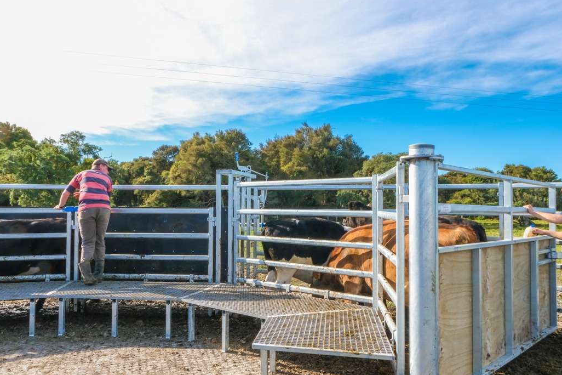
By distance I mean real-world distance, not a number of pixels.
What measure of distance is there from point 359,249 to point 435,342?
6.36 feet

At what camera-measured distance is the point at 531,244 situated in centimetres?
355

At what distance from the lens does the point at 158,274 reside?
5.47m

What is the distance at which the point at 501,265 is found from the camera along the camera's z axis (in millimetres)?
2999

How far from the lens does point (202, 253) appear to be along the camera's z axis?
5.42 metres

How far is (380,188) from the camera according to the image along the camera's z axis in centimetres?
345

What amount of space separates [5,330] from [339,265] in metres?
3.97

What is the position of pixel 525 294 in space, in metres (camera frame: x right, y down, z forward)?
(2.14, 0.93, 3.43)

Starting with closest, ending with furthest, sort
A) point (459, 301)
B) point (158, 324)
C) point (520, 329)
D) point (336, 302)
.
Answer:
point (459, 301), point (520, 329), point (336, 302), point (158, 324)

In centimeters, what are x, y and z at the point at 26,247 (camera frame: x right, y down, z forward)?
(-346, 82, 549)

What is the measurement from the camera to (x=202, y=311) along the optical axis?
214 inches

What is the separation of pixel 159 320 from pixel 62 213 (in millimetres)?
3019

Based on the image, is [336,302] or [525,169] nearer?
[336,302]

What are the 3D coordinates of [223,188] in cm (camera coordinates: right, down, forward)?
(-79, 1, 553)

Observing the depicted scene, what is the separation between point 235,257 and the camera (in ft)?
16.8

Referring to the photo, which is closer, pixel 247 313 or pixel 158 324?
pixel 247 313

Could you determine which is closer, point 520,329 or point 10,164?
point 520,329

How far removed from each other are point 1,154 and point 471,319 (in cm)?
3732

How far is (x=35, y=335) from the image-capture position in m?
4.52

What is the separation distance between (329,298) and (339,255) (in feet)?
1.72

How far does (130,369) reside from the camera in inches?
136

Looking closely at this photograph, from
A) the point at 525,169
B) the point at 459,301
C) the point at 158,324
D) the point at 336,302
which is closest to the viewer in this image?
the point at 459,301

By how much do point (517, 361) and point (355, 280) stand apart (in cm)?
161
